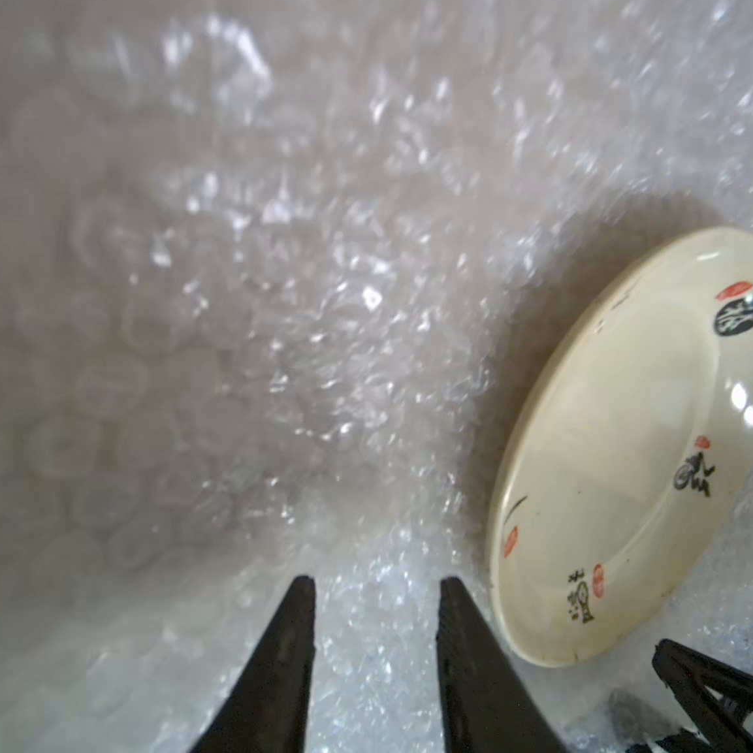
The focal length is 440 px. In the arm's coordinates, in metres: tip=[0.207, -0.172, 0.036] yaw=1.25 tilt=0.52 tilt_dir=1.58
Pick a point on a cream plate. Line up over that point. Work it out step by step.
Cream plate: at (635, 457)
Where the gripper would land: (325, 524)
Gap right in the image ≈ 0.130 m
Gap up in the image ≈ -0.014 m (as if seen from straight overhead; perspective puts the point's pixel above the landing spot)
Image right, in the arm's axes = (cos(yaw), sin(yaw)) = (cos(1.25), sin(1.25)) = (0.315, 0.949)
Image up, in the arm's axes = (-sin(yaw), cos(yaw)) = (-0.949, 0.315)
Move = gap right · image right + gap up · image up = 0.130 · (0.315, 0.949) + (-0.014) · (-0.949, 0.315) = (0.054, 0.119) m
New position = tip + move = (0.207, -0.172) + (0.054, 0.119) = (0.261, -0.053) m
Length of the move = √(0.054² + 0.119²) = 0.131 m
Lined up before moving (within 0.02 m)? 0.131 ≥ 0.02, so no
